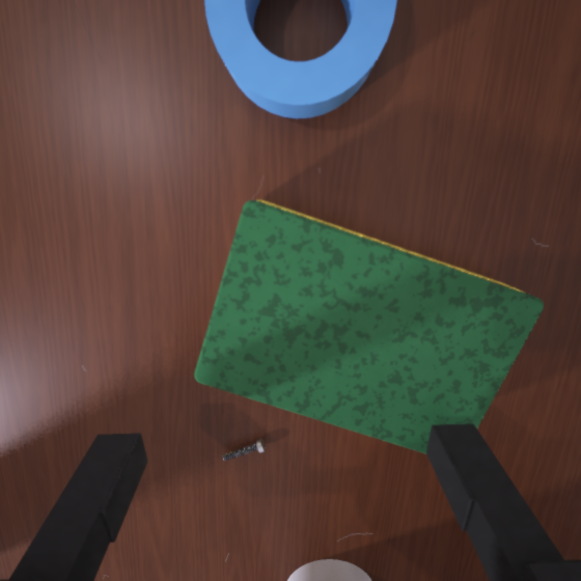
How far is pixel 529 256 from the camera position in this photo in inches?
5.38

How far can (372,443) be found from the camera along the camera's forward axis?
16.0 centimetres

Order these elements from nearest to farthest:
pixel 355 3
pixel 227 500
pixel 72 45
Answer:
pixel 355 3
pixel 72 45
pixel 227 500

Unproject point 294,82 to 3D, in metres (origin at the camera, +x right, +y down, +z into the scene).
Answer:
(0.001, -0.063, 0.107)

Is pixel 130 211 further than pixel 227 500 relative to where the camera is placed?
No

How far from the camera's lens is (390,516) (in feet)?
0.558

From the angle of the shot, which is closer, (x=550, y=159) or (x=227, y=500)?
(x=550, y=159)

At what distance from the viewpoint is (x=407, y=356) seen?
0.397ft

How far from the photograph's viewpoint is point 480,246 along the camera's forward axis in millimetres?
136

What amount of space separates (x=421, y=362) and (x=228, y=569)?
154mm

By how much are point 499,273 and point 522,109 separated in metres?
0.059

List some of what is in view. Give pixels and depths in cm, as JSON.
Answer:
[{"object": "bolt", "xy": [246, 450], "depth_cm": 15.8}, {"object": "sponge", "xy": [358, 329], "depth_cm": 11.9}]

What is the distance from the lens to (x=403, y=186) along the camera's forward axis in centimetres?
13.2

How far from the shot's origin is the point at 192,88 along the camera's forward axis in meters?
0.125

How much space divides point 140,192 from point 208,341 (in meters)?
0.064

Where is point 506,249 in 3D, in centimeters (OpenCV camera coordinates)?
(8.4, -1.6, 13.6)

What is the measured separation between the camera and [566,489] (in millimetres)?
163

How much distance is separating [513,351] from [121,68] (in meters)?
0.168
